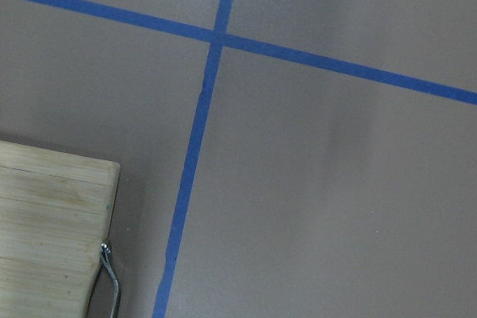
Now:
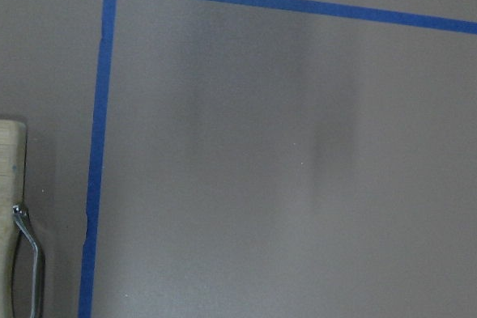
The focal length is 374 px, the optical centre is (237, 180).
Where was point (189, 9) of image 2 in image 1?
[287, 71]
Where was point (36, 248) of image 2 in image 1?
[116, 284]
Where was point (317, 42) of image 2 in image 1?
[405, 116]
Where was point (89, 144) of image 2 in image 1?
[177, 190]
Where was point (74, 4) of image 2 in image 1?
[180, 55]
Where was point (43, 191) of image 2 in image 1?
[128, 230]
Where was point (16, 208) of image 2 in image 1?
[104, 245]
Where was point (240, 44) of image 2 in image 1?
[332, 110]
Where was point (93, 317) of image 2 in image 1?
out of view
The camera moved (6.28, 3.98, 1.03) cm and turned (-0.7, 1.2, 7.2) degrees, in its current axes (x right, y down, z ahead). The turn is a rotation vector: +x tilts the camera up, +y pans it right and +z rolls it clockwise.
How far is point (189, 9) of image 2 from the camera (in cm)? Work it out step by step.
In image 1: (287, 71)
Lens distortion: small
With the camera's turn undone = (287, 71) rotated by (0.7, -1.2, -7.2) degrees = (265, 61)
Shift in x = 265 - 189 = 76 px
Pixels from centre = 265 - 237 = 28 px
Depth = (focal length * move right - pixels from centre * move ahead) / shift = (374 * 6.28 - 28 * 1.03) / 76 = (2348.72 - 28.84) / 76 = 2319.88 / 76 = 30.5 cm
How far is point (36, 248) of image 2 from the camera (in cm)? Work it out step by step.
In image 1: (116, 284)
Lens distortion: small
With the camera's turn undone = (116, 284) rotated by (0.7, -1.2, -7.2) degrees = (122, 295)
Shift in x = 122 - 36 = 86 px
Pixels from centre = 122 - 237 = -115 px
Depth = (focal length * move right - pixels from centre * move ahead) / shift = (374 * 6.28 - (-115) * 1.03) / 86 = (2348.72 - (-118.45)) / 86 = 2467.17 / 86 = 28.7 cm
